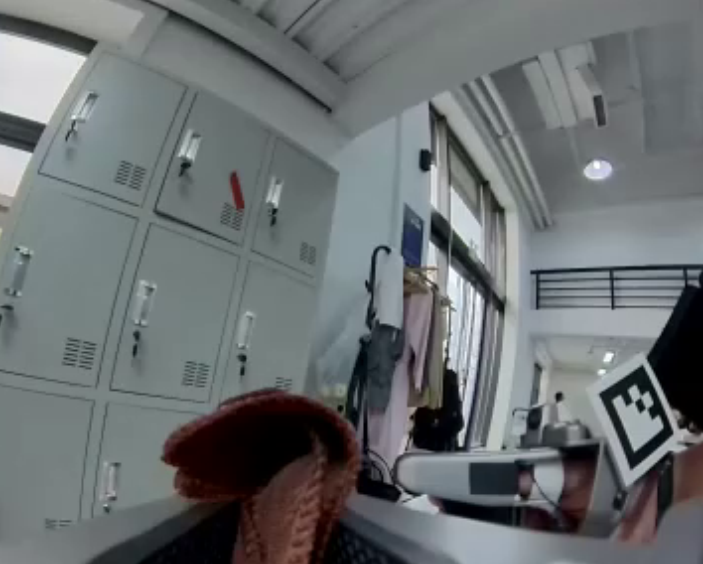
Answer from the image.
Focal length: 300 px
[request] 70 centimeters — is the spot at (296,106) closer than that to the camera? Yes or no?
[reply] No.
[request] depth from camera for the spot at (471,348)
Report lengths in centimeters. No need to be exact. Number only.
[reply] 317
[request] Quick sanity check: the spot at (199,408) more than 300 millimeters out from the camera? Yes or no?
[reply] Yes.
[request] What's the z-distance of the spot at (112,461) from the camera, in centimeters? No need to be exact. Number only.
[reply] 47
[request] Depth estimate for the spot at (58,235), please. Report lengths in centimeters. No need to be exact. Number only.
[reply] 43
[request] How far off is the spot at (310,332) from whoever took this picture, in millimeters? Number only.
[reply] 1009
